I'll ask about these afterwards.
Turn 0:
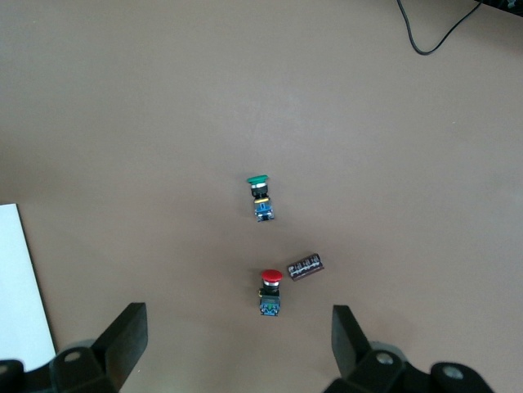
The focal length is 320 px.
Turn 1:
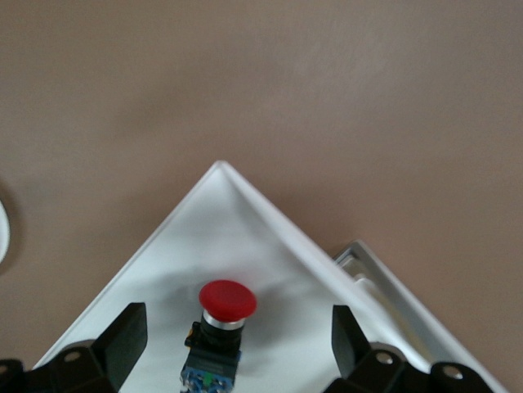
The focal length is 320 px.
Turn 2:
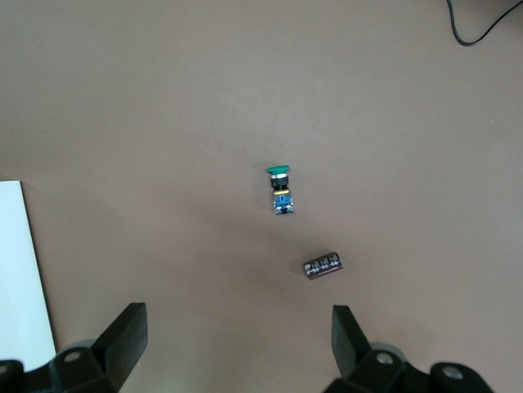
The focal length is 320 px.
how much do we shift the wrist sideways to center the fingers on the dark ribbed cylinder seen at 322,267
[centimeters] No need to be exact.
Roughly 11 cm to the right.

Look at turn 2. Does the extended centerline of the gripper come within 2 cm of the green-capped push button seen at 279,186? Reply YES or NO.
NO

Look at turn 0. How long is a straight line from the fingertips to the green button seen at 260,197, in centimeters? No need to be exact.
39 cm from the fingertips.

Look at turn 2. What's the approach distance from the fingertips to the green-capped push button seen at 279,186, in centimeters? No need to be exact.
That'd be 36 cm.

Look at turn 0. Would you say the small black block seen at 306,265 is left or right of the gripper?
From what I can see, right.

